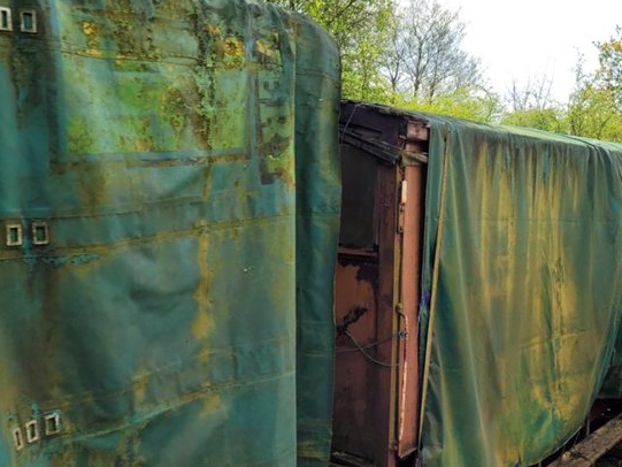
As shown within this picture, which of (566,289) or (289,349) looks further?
(566,289)

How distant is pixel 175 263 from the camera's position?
2.44 metres

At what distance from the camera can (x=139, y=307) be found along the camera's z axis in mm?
2333

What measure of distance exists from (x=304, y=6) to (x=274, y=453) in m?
10.9

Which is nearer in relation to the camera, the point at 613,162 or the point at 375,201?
the point at 375,201

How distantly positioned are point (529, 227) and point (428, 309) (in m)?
1.46

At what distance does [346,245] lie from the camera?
364 centimetres

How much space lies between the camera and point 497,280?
170 inches

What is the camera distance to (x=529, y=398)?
4.76m

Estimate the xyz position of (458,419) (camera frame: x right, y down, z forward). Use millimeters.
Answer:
(855, 1080, 3883)

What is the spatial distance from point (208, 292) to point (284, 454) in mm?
780

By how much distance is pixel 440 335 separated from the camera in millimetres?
3772

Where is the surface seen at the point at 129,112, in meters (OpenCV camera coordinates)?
(-0.63, -0.42, 2.29)

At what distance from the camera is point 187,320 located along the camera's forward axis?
2.49 metres

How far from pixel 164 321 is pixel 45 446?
1.89 ft

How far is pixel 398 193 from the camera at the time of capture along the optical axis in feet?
11.3

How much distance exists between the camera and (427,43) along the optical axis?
112ft

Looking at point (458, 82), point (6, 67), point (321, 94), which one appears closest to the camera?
point (6, 67)

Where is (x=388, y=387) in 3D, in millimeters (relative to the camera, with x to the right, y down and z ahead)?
(403, 804, 3490)

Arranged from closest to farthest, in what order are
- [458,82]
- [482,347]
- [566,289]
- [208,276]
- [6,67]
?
1. [6,67]
2. [208,276]
3. [482,347]
4. [566,289]
5. [458,82]

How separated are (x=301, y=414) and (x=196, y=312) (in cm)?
92

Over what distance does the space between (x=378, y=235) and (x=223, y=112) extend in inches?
48.5

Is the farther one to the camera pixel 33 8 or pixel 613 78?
pixel 613 78
